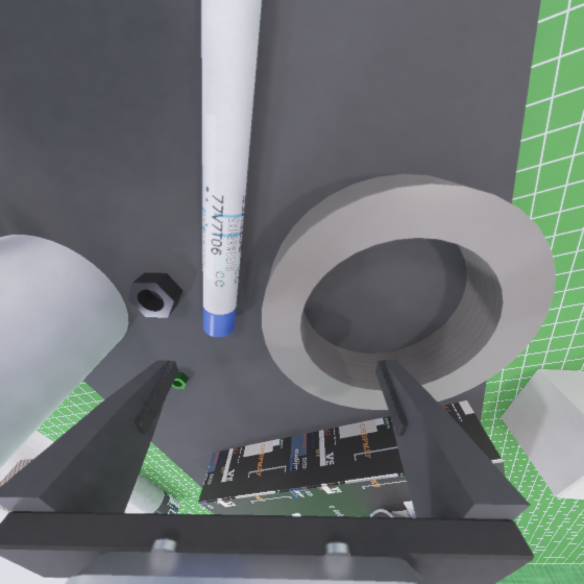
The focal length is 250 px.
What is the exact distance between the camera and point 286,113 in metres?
0.083

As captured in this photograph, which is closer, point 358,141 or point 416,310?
point 358,141

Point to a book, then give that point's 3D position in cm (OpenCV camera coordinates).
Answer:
(323, 471), at (2.1, 11.6, 16.0)

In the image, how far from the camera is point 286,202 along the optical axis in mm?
98

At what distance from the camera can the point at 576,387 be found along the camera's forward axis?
0.421 feet

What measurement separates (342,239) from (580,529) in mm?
421

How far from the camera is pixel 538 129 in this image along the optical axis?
0.271 ft

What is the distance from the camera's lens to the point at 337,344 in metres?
0.137

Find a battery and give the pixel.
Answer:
(152, 497)

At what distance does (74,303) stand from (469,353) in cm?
17.0

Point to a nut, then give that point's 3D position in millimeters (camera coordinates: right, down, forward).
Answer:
(151,300), at (-70, 4, 123)

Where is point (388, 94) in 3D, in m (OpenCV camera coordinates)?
(0.031, -0.063, 0.079)

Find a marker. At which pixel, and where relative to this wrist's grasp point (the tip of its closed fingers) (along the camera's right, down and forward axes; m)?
(225, 149), offset (-0.014, -0.075, -0.027)

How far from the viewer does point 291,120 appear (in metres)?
0.084

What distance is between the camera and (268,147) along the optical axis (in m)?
0.089

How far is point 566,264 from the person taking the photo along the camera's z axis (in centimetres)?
10.6

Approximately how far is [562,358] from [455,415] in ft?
0.210

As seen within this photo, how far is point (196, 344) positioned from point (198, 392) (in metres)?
0.045

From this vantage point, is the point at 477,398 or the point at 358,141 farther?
the point at 477,398

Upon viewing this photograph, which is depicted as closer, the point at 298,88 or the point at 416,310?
the point at 298,88

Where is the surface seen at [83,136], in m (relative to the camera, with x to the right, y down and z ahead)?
(-0.076, -0.057, 0.090)
